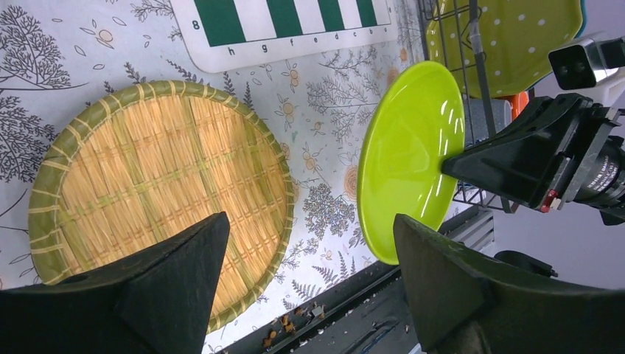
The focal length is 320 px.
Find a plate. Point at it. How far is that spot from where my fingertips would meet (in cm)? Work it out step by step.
Where the fingertips would meet: at (309, 220), depth ~ 14.9 cm
Plate: at (415, 133), depth ~ 25.3 cm
Forward = object depth - fingertip depth = 25.3 - 14.9 = 10.4 cm
Right of the fingertips ~ 8.3 cm
Down from the fingertips ~ -5.7 cm
Distance = sqrt(forward**2 + right**2 + down**2) = sqrt(10.4**2 + 8.3**2 + (-5.7)**2) = 14.5 cm
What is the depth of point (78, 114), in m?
0.173
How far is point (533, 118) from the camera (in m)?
0.285
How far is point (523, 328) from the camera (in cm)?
5.8
